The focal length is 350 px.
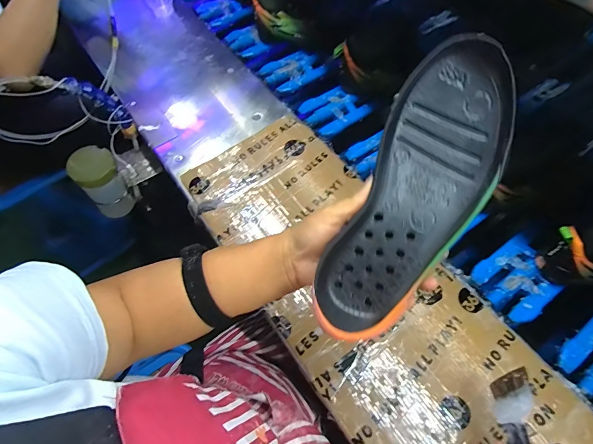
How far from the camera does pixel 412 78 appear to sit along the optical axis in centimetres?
28.0

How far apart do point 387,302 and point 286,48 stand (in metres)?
0.694

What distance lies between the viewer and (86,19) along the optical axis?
2.796 ft

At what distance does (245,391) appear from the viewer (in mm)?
433

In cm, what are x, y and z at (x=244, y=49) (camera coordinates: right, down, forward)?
(-11.6, -38.6, 79.3)

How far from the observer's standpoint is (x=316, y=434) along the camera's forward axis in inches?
15.74

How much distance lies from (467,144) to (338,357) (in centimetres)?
28.1

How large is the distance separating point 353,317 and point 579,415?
0.313 metres

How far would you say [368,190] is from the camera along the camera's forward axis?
0.300 meters

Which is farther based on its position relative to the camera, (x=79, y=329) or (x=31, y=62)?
(x=31, y=62)

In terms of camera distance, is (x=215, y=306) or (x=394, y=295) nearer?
(x=394, y=295)

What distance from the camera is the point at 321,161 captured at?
57.2 cm

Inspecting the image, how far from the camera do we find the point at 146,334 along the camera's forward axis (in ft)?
1.068

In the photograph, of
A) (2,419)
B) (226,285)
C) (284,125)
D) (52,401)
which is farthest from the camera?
(284,125)

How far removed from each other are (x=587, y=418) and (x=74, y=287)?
533mm

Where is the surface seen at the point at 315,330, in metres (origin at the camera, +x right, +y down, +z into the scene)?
(0.024, 0.136, 0.445)

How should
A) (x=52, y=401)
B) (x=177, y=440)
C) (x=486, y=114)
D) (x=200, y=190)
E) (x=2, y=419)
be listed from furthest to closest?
(x=200, y=190)
(x=486, y=114)
(x=177, y=440)
(x=52, y=401)
(x=2, y=419)

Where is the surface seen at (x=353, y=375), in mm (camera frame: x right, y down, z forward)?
(68, 183, 421)

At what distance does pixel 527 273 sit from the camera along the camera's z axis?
50.5 centimetres

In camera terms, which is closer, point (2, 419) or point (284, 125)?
point (2, 419)

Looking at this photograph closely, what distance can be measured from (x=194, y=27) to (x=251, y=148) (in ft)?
1.247

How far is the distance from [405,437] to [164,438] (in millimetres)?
276

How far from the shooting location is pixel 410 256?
0.294 metres
